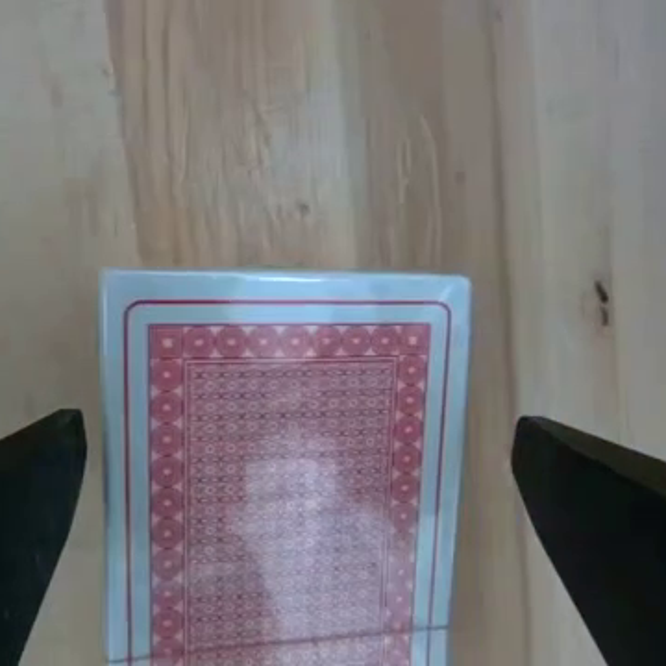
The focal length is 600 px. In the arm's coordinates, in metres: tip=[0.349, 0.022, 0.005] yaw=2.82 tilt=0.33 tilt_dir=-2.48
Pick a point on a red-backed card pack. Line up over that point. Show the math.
Red-backed card pack: pixel (283, 470)
Going straight down, the gripper lands at: (305, 437)
Offset right in the image ≈ -0.004 m
Offset up in the image ≈ -0.007 m
Image right, in the arm's axes = (cos(yaw), sin(yaw)) = (cos(2.82), sin(2.82)) = (-0.949, 0.316)
Image up, in the arm's axes = (-sin(yaw), cos(yaw)) = (-0.316, -0.949)
Move = offset right * image right + offset up * image up = -0.004 * (-0.949, 0.316) + (-0.007) * (-0.316, -0.949) = (0.006, 0.005) m
New position = tip + move = (0.349, 0.022) + (0.006, 0.005) = (0.355, 0.027) m
Distance to move = sqrt(0.006^2 + 0.005^2) = 0.008 m
Lined up before moving (within 0.02 m)? 0.008 < 0.02, so yes
